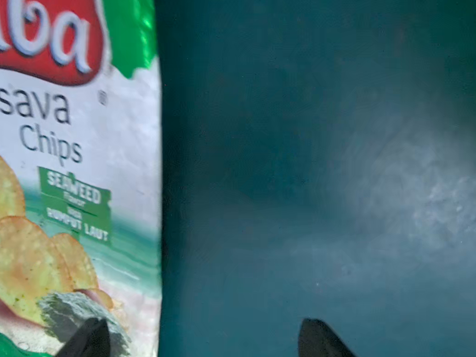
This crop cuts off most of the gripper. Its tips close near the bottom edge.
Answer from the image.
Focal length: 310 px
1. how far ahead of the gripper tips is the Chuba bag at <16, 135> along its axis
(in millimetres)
84 millimetres
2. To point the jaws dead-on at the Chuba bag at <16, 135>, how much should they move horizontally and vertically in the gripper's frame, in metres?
0.095 metres to the left, 0.029 metres up
